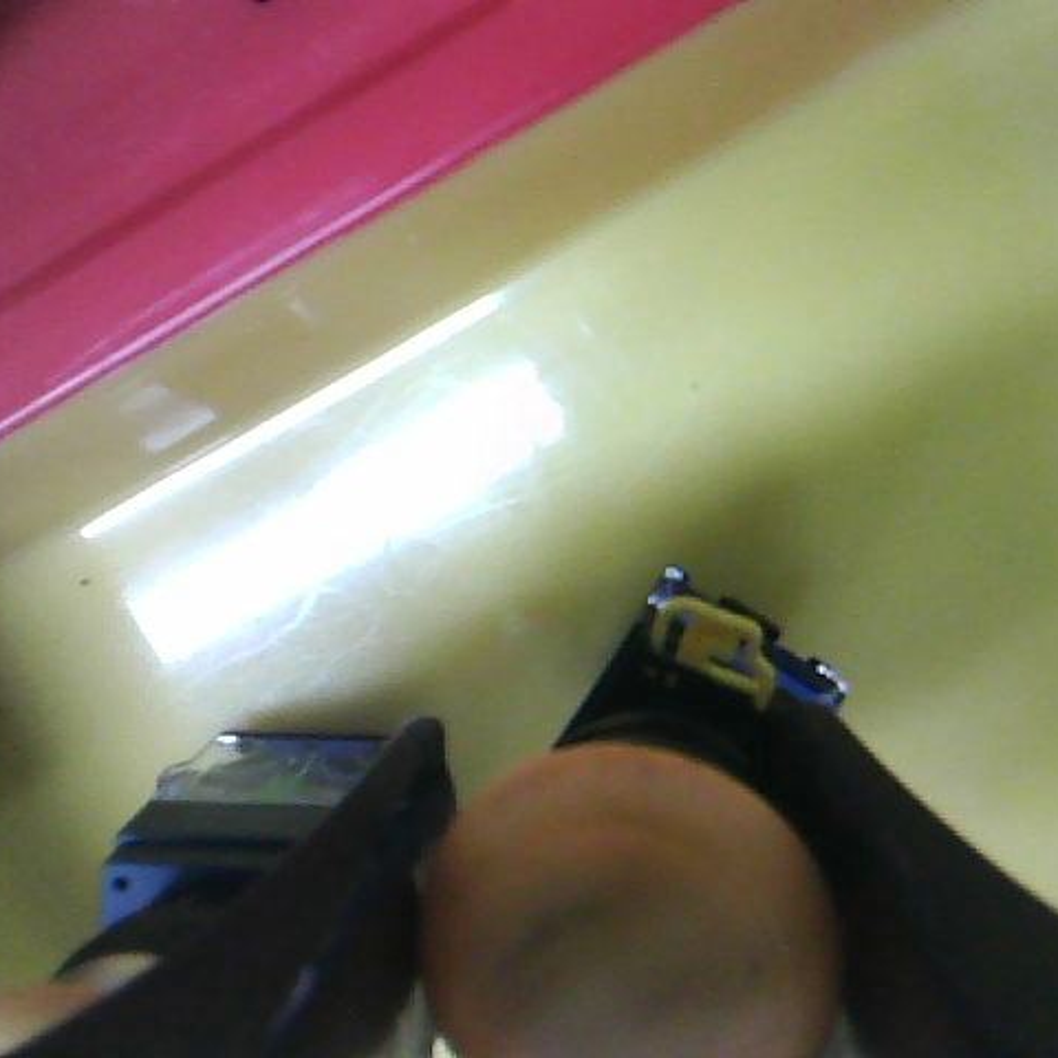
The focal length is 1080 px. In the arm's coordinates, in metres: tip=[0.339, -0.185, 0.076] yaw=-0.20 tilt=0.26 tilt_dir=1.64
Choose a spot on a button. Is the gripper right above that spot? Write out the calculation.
Button: pixel (635, 902)
Spot straight below the gripper: (632, 801)
Error right in the picture ≈ 0.002 m
Error up in the picture ≈ 0.005 m (measured parallel to the ground, though from here the point appears below the landing spot)
Picture right, in the arm's axes = (cos(yaw), sin(yaw)) = (cos(-0.20), sin(-0.20)) = (0.980, -0.199)
Picture up, in the arm's axes = (-sin(yaw), cos(yaw)) = (0.199, 0.980)
Move = error right * picture right + error up * picture up = 0.002 * (0.980, -0.199) + 0.005 * (0.199, 0.980) = (0.003, 0.005) m
Goal = tip + move = (0.339, -0.185) + (0.003, 0.005) = (0.342, -0.180) m
Length of the move = sqrt(0.003^2 + 0.005^2) = 0.006 m
Lined up (within 0.02 m)? 0.006 < 0.02, so yes
